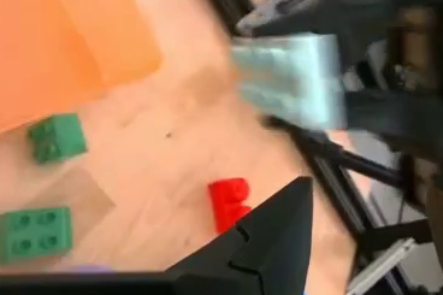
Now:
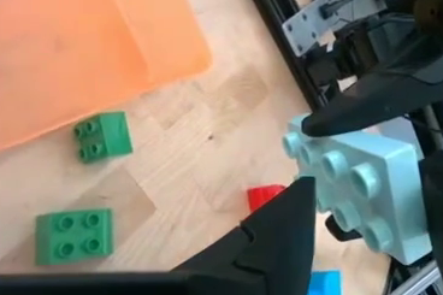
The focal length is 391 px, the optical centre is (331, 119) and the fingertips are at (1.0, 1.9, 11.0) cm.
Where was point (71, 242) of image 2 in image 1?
[29, 239]
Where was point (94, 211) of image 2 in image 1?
[51, 209]
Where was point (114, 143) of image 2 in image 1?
[69, 144]
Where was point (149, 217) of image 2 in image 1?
[109, 213]
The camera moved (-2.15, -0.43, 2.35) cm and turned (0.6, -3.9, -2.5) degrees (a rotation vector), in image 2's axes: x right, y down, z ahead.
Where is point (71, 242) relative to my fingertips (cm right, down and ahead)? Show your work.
In image 1: (29, 239)
Lens distortion: small
Without the rotation = (29, 239) rotated by (-0.6, 3.9, 2.5) degrees = (64, 225)
Shift in y = 225 − 242 = -17 px
Pixels from centre = 225 − 119 = 106 px
Depth = (focal length × move down − pixels from centre × move ahead) ÷ shift = (391 × (-0.43) − 106 × 2.35) ÷ (-17) = (-168.13 − 249.1) ÷ (-17) = -417.23 ÷ (-17) = 24.5 cm
Right of the camera ≈ -16.5 cm
Down from the camera ≈ 7.8 cm
From the fingertips = (right, down, depth) − fingertips = (-16.5, 7.8, 24.5) − (1.0, 1.9, 11.0) = (-17.5, 5.9, 13.5) cm
Would closing now pinch that exact spot? no
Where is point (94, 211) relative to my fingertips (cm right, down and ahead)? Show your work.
In image 1: (51, 209)
Lens distortion: small
Without the rotation = (51, 209) rotated by (-0.6, 3.9, 2.5) degrees = (85, 198)
Shift in y = 198 − 211 = -13 px
Pixels from centre = 198 − 119 = 79 px
Depth = (focal length × move down − pixels from centre × move ahead) ÷ shift = (391 × (-0.43) − 79 × 2.35) ÷ (-13) = (-168.13 − 185.65) ÷ (-13) = -353.78 ÷ (-13) = 27.2 cm
Right of the camera ≈ -16.7 cm
Down from the camera ≈ 6.5 cm
From the fingertips = (right, down, depth) − fingertips = (-16.7, 6.5, 27.2) − (1.0, 1.9, 11.0) = (-17.7, 4.6, 16.2) cm
Would closing now pinch that exact spot? no
